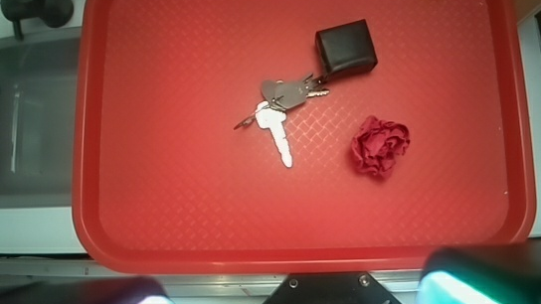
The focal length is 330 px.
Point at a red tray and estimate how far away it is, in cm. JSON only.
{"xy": [160, 187], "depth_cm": 29.5}
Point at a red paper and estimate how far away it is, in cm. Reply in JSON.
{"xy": [378, 146], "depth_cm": 25.7}
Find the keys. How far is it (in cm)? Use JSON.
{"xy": [278, 115], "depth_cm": 30.0}
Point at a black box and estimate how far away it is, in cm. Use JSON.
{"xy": [347, 48], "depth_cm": 28.9}
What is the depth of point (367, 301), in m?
0.254
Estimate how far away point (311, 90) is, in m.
0.304
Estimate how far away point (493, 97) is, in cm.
30.9
